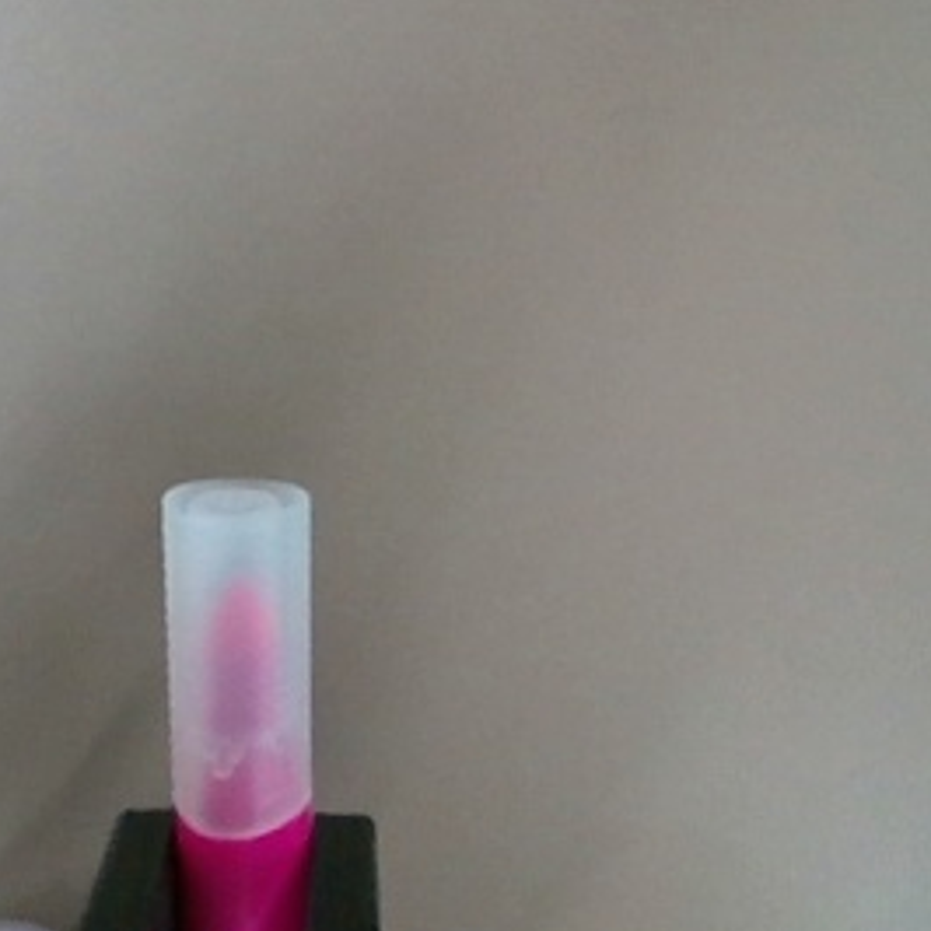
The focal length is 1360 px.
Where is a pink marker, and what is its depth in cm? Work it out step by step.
Pixel: (239, 733)
Opposite edges: (180, 844), (309, 842)
Apparent size = √((309 - 180)² + (844 - 842)²) = 129 px
Physical size ≈ 1.4 cm
Depth = focal length · physical size / apparent size = 1360 · 1.4 / 129 = 14.8 cm
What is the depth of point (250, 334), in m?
0.41
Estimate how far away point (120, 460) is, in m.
0.39
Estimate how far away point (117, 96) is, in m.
0.39
